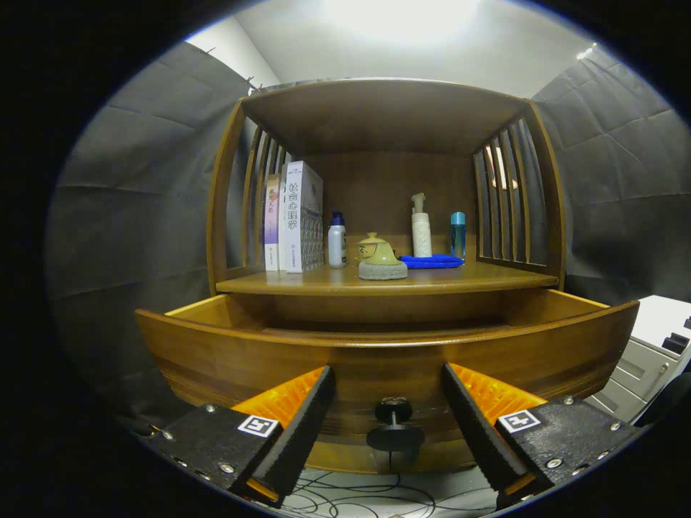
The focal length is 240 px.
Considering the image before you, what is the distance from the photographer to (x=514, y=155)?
1.077 feet

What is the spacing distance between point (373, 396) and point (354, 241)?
0.515m

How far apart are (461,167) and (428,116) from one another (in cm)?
25.9

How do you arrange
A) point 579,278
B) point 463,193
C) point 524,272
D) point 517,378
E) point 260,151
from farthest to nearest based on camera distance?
point 579,278 → point 463,193 → point 260,151 → point 524,272 → point 517,378

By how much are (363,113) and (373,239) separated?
318mm

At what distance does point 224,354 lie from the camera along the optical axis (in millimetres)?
153

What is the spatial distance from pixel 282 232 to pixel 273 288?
20.8 cm

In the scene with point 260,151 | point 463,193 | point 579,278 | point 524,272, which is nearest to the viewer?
point 524,272

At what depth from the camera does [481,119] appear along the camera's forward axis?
1.139 ft

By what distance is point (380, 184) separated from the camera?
61.0 centimetres

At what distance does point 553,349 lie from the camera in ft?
0.380

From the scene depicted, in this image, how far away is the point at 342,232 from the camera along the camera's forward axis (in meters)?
0.509

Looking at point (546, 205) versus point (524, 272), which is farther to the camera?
point (524, 272)

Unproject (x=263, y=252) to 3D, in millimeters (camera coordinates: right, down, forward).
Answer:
(-175, -18, 483)

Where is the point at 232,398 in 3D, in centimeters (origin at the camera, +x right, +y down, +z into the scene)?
(-10.9, 13.9, 15.6)

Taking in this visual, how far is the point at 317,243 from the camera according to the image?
550 millimetres

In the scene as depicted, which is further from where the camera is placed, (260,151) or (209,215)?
(260,151)

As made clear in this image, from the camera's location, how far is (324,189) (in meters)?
0.630

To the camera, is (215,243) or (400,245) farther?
(400,245)

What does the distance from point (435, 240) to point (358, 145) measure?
36.2cm

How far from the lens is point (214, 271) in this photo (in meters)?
0.312

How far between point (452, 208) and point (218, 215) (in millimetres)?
561

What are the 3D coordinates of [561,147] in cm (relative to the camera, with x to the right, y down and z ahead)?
(106.0, -69.7, 67.3)
